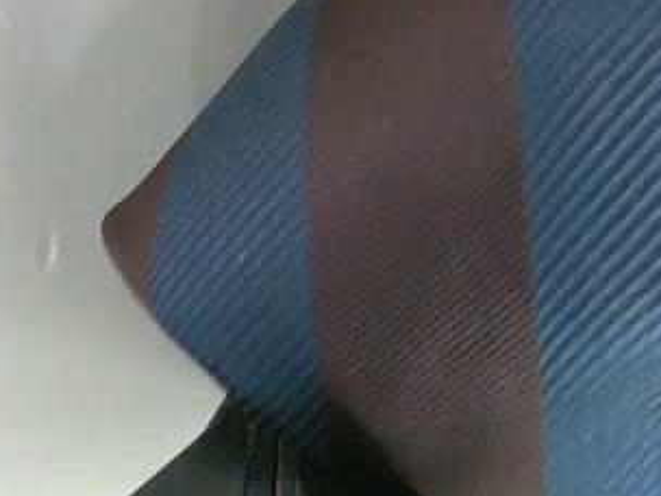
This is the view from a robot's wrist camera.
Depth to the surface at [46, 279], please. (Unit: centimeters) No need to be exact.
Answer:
Roughly 13 centimeters from the viewpoint.
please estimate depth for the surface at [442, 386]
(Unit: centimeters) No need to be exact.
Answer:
Roughly 10 centimeters from the viewpoint.
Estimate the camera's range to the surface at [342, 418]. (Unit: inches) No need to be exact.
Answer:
Maybe 4 inches.
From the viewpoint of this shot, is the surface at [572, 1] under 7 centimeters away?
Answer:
Nope.
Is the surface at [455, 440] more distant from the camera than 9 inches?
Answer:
Nope.
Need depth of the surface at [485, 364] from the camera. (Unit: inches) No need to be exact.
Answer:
The depth is 4 inches.
